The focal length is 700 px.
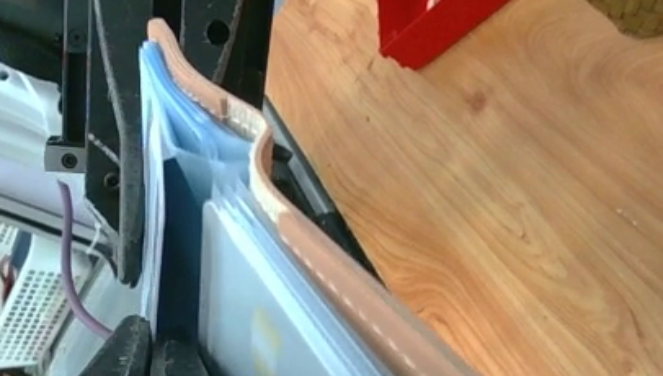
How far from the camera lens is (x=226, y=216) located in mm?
112

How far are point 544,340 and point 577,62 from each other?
0.145 meters

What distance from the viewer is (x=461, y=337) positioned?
382mm

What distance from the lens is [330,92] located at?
0.590 metres

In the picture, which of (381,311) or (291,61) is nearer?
(381,311)

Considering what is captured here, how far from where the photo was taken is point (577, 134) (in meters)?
0.379

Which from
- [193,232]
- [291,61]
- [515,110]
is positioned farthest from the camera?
[291,61]

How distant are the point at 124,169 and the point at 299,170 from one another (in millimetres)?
393

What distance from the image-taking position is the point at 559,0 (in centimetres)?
42.5

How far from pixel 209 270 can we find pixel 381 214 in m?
0.357

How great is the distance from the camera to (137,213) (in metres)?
0.176

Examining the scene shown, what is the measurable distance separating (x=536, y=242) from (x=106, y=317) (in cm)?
59.5

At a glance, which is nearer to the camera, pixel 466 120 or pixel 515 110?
pixel 515 110

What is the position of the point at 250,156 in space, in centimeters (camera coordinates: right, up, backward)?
(-1.4, 0.5, -11.7)

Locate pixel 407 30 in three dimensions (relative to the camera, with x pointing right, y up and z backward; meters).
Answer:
(0.045, 0.099, -0.473)

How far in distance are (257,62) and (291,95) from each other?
0.381 metres

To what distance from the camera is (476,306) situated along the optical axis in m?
0.384

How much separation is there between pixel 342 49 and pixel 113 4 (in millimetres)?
397

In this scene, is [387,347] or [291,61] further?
[291,61]

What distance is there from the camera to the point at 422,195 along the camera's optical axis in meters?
0.451

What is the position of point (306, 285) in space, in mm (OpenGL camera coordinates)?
(-3, -12, -90)

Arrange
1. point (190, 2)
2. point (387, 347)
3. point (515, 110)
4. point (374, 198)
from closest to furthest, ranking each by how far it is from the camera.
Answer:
1. point (387, 347)
2. point (190, 2)
3. point (515, 110)
4. point (374, 198)

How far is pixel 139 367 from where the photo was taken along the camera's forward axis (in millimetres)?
107
